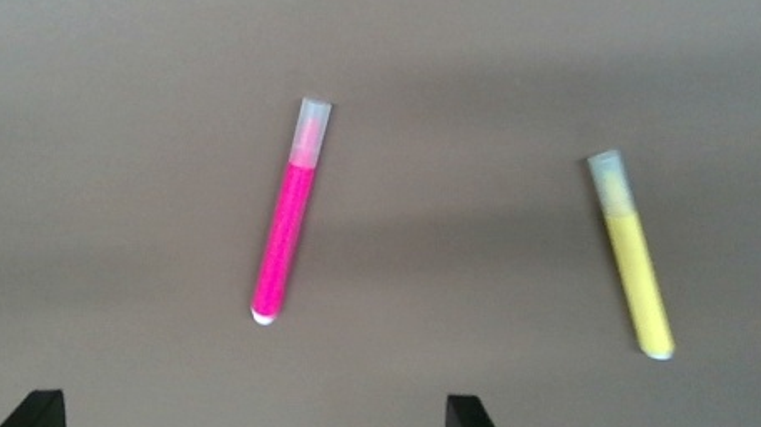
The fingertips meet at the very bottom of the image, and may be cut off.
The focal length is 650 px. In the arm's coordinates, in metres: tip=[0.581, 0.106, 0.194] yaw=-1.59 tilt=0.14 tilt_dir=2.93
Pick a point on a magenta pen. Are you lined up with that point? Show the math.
Magenta pen: at (297, 179)
Going straight down, the gripper lands at: (290, 194)
Error right in the image ≈ 0.004 m
Error up in the image ≈ 0.009 m
Image right, in the arm's axes = (cos(yaw), sin(yaw)) = (cos(-1.59), sin(-1.59)) = (-0.019, -1.000)
Image up, in the arm's axes = (-sin(yaw), cos(yaw)) = (1.000, -0.019)
Move = error right × image right + error up × image up = 0.004 × (-0.019, -1.000) + 0.009 × (1.000, -0.019) = (0.009, -0.004) m
Goal = tip + move = (0.581, 0.106) + (0.009, -0.004) = (0.590, 0.102) m
Length of the move = √(0.009² + (-0.004)²) = 0.010 m
Lined up (within 0.02 m)? 0.010 < 0.02, so yes
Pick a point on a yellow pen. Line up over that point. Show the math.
Yellow pen: at (606, 164)
Going straight down, the gripper lands at: (290, 194)
Error right in the image ≈ 0.171 m
Error up in the image ≈ 0.016 m
Image right, in the arm's axes = (cos(yaw), sin(yaw)) = (cos(-1.59), sin(-1.59)) = (-0.019, -1.000)
Image up, in the arm's axes = (-sin(yaw), cos(yaw)) = (1.000, -0.019)
Move = error right × image right + error up × image up = 0.171 × (-0.019, -1.000) + 0.016 × (1.000, -0.019) = (0.013, -0.171) m
Goal = tip + move = (0.581, 0.106) + (0.013, -0.171) = (0.594, -0.065) m
Length of the move = √(0.013² + (-0.171)²) = 0.171 m
Already lined up (within 0.02 m)? 0.171 ≥ 0.02, so no
